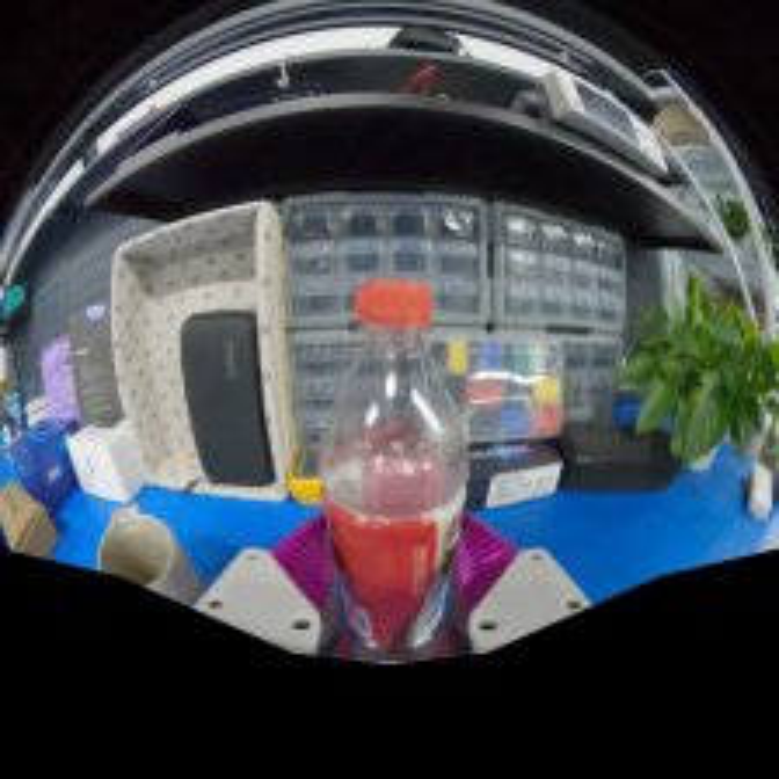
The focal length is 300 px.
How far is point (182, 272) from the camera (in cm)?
32.1
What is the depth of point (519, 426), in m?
0.366
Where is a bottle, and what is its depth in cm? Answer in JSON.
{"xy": [394, 467], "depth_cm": 8.9}
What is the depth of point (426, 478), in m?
0.090
